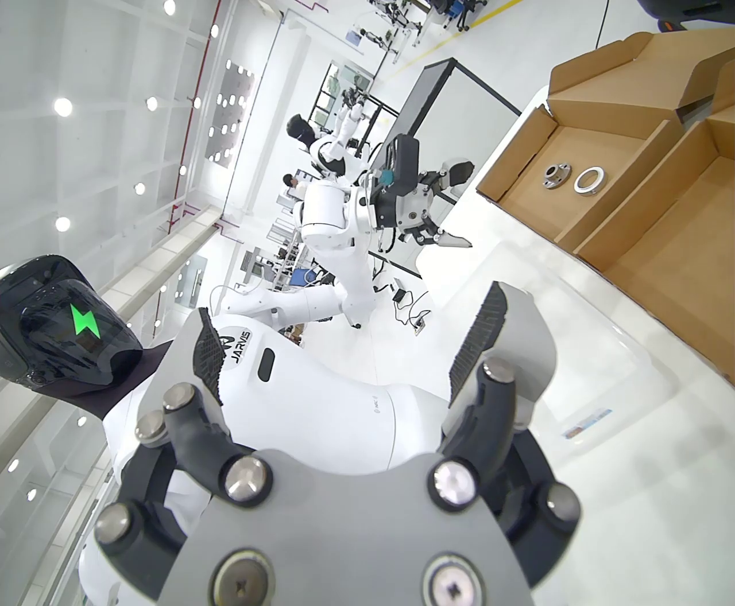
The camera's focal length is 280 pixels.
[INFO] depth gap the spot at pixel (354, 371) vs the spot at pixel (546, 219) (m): 2.55
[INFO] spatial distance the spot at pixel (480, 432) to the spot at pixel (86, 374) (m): 0.54
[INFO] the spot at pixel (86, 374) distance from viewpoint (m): 0.40
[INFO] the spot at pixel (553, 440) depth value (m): 0.36
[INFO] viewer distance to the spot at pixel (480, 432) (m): 0.06
